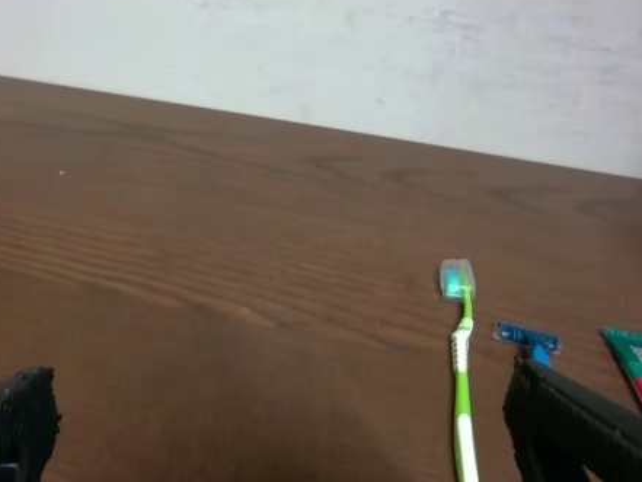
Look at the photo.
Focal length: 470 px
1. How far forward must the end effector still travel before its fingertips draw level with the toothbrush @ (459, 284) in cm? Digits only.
22.8
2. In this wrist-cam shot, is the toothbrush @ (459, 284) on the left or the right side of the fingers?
right
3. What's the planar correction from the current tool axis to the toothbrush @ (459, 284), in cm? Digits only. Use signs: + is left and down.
[-14.0, 12.7]
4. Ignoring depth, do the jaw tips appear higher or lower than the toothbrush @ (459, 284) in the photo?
lower
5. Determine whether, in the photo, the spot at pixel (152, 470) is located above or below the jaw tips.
below
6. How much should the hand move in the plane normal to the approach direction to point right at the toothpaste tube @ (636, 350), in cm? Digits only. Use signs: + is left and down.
[-24.6, 14.5]
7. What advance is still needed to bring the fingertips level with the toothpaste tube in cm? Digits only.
17.5
